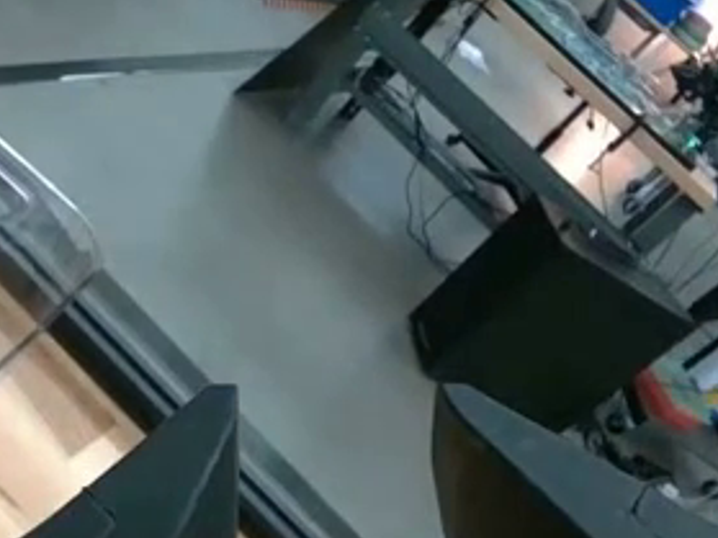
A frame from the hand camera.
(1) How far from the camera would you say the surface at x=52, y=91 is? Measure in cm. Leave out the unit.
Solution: 224
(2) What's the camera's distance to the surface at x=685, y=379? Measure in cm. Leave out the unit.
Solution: 343
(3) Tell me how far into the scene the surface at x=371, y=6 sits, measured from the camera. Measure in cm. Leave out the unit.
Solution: 293
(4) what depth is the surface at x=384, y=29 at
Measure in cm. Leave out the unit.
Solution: 291
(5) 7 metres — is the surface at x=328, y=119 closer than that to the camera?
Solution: yep
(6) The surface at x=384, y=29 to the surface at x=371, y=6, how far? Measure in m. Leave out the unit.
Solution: 0.10
